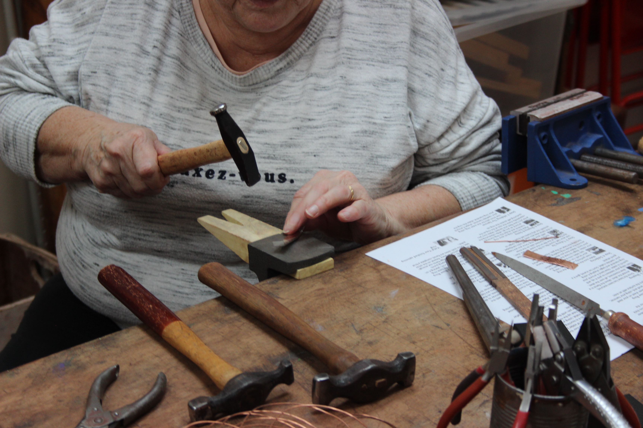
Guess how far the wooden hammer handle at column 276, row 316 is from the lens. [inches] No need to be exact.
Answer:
Approximately 34 in
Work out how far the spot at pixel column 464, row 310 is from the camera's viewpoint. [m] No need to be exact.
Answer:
Approximately 0.91 m
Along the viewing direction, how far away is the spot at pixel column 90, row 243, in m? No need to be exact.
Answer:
Approximately 1.24 m
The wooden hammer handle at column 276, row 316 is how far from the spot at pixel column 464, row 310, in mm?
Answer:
Approximately 212 mm
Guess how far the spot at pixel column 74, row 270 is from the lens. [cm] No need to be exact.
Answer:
Approximately 125 cm
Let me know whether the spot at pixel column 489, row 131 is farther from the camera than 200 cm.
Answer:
No
